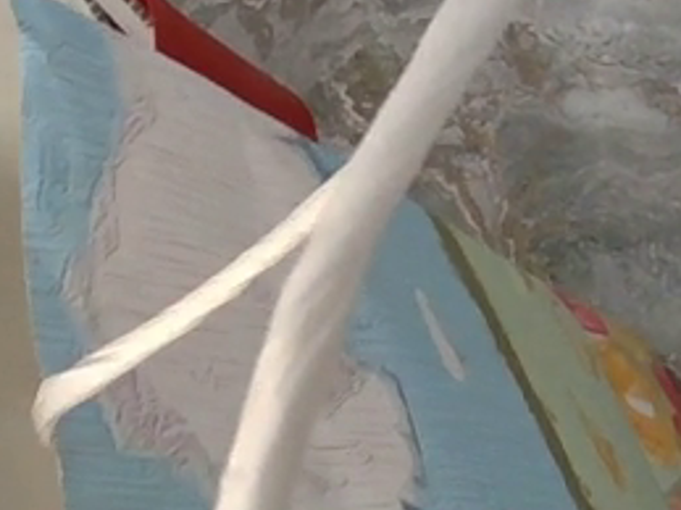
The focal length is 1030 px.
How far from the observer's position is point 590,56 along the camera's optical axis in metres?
0.409

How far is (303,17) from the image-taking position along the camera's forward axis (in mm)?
482

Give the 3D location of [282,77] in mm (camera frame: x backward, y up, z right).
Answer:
(-478, 81, -28)

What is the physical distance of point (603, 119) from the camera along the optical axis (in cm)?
39.9

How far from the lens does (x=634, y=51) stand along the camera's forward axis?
40.1cm

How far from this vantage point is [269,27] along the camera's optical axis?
491 mm

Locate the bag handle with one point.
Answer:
(290, 400)

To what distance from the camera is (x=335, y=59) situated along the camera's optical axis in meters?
0.466

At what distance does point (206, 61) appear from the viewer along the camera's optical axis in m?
0.391

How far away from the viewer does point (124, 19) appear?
39.6cm
